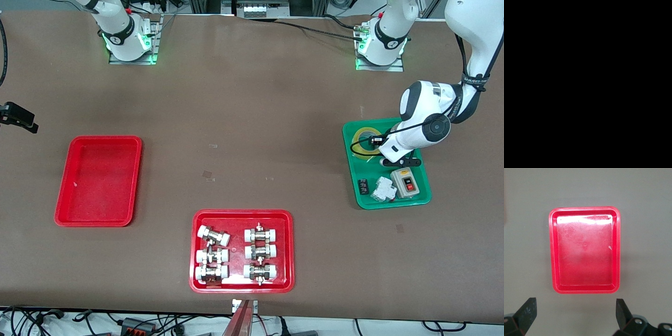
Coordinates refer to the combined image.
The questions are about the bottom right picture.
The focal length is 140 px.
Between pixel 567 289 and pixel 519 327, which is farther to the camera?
pixel 567 289

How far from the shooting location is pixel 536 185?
516mm

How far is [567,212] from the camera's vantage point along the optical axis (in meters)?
0.511

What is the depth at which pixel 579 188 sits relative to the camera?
20.21 inches

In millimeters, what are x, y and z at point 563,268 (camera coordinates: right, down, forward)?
(-100, 67, 555)

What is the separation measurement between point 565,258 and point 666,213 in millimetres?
428

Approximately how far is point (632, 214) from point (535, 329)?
0.647 m

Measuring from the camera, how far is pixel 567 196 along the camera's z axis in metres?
0.519

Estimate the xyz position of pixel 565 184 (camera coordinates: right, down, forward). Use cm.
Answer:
(-8.5, -25.7, 51.3)

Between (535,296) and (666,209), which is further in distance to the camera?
(535,296)

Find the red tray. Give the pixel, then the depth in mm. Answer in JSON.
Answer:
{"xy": [586, 252], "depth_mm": 544}

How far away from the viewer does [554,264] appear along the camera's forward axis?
1.722 ft

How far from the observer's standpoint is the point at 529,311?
0.132 metres

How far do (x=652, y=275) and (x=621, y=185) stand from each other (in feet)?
1.214

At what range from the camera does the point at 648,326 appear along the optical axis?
4.08 inches

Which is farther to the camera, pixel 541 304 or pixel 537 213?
pixel 541 304

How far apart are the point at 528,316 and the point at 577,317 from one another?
50.8cm

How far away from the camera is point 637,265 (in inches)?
21.54
